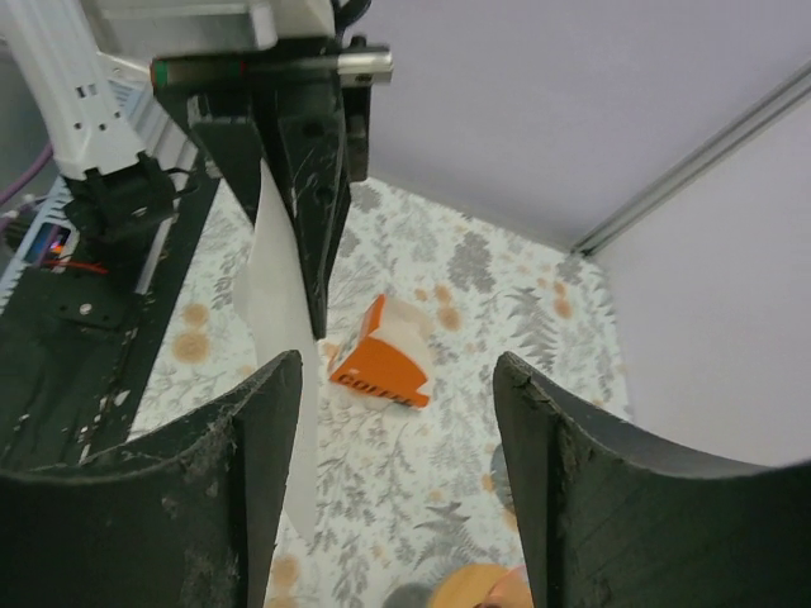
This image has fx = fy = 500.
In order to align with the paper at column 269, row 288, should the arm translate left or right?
left
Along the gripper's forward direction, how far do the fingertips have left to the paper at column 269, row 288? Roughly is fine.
about 5 cm
